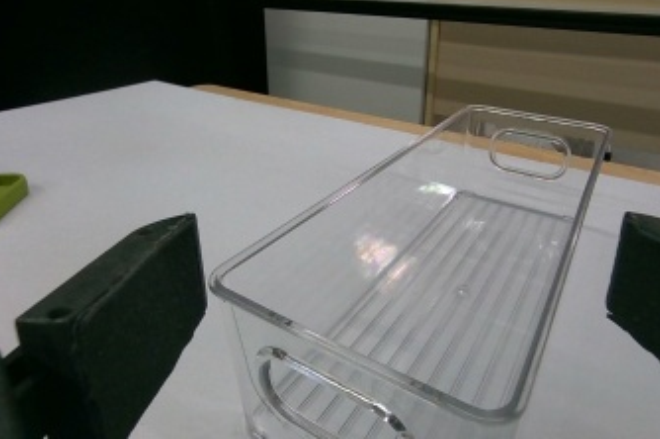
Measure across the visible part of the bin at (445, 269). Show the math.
Actual size ≈ 11.5 cm
Opposite edges: (212, 271), (568, 271)
Size in pixels = 568 − 212 = 356 px
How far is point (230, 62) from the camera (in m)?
1.58
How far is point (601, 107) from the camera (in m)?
1.30
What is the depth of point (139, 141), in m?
0.45
